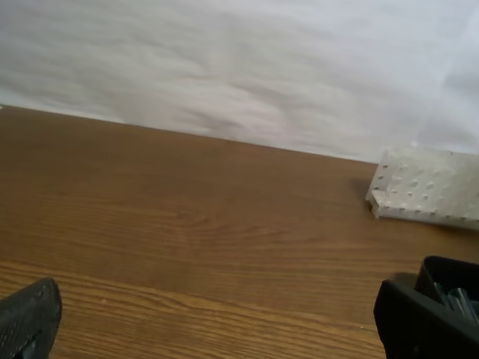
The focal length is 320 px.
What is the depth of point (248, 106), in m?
0.599
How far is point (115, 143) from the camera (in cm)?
56.8
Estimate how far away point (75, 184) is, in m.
0.445
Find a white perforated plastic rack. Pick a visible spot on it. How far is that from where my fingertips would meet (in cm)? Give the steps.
Where the fingertips would meet: pixel (216, 300), depth ≈ 9.6 cm
White perforated plastic rack: pixel (443, 187), depth ≈ 42.8 cm
Forward = object depth − fingertip depth = 42.8 − 9.6 = 33.2 cm
Right of the fingertips ≈ 30.4 cm
Down from the fingertips ≈ -2.6 cm
Distance = √(forward² + right² + down²) = √(33.2² + 30.4² + (-2.6)²) = 45.1 cm
